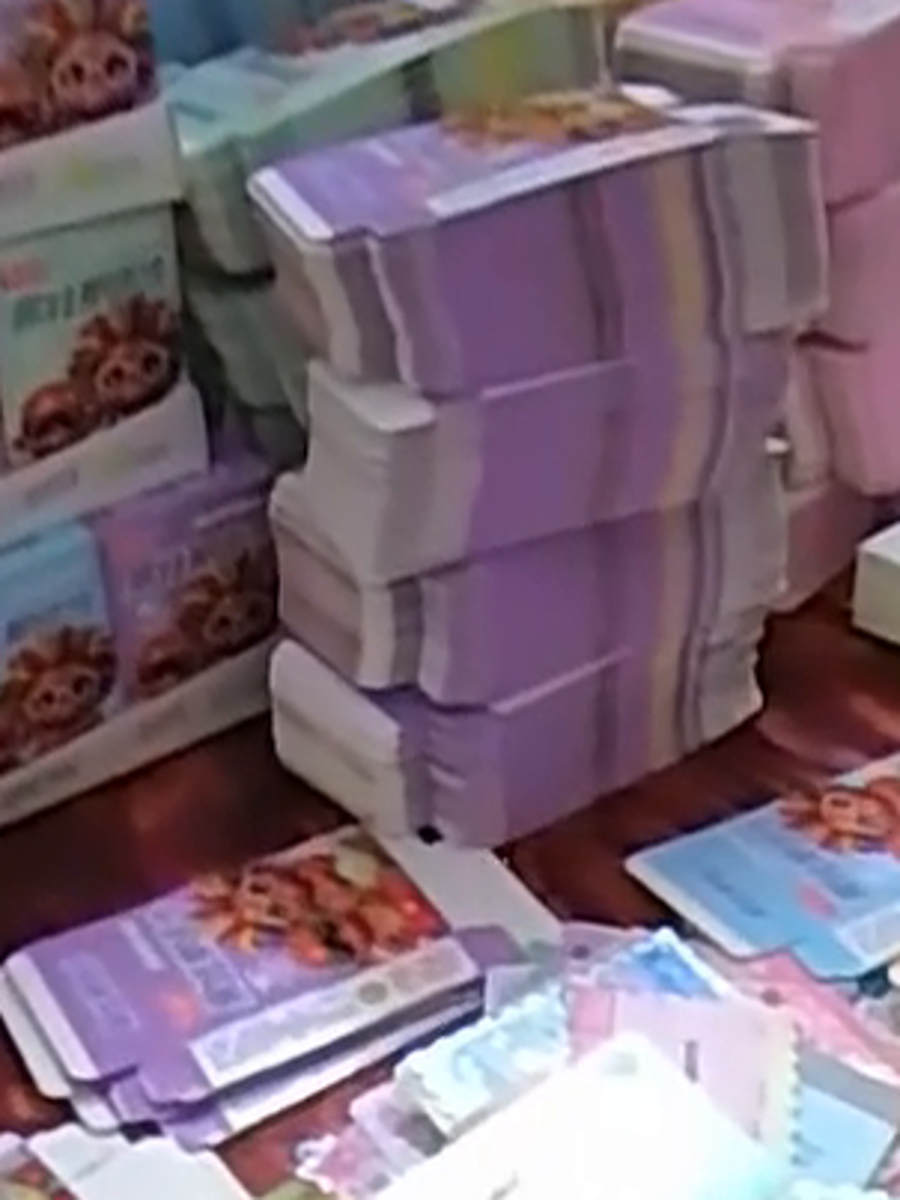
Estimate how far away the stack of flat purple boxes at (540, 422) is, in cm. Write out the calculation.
Edges: (540, 96), (535, 829)
True span: about 22.9 cm
Apparent span = sqrt((540 - 535)^2 + (829 - 96)^2) = 733 px
Focal length: about 2020 px
Depth = focal length * true span / apparent span = 2020 * 22.9 / 733 = 63.1 cm
